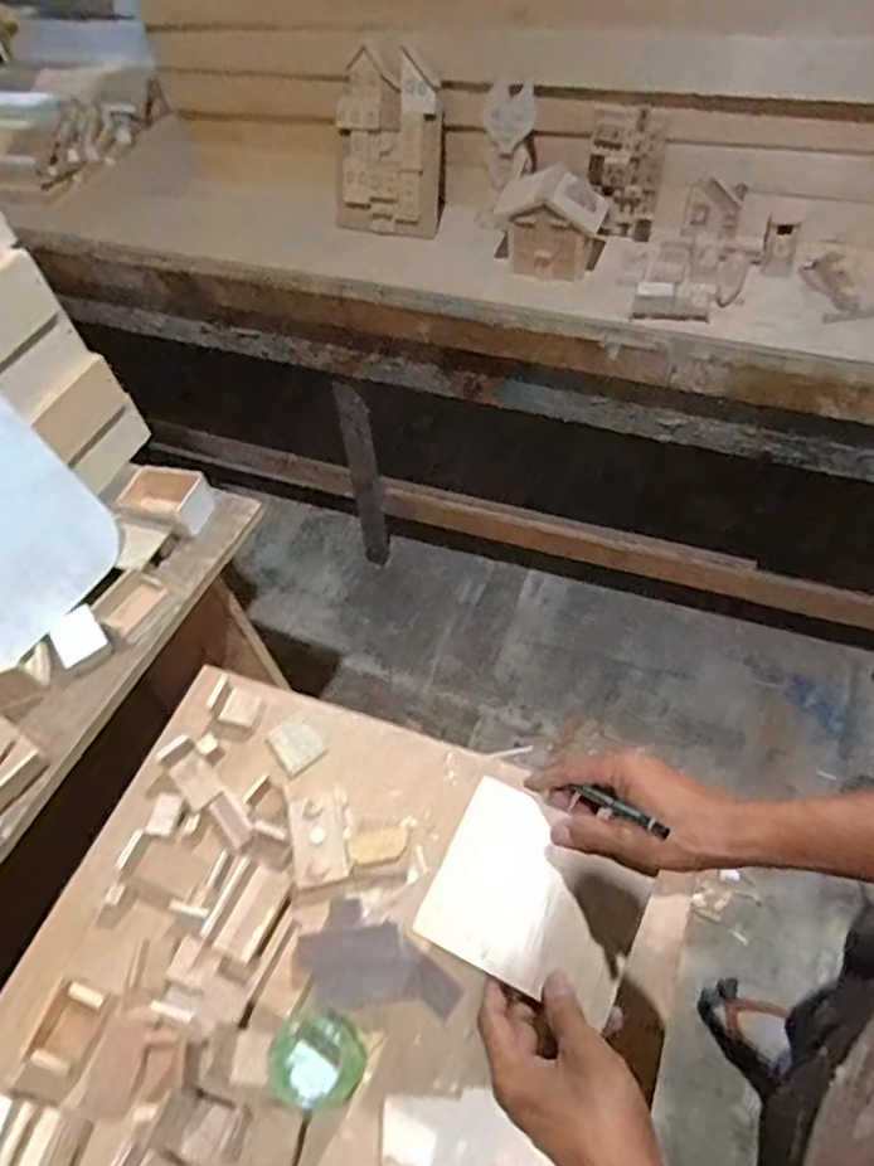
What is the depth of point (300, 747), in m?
0.736
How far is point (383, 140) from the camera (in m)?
1.246
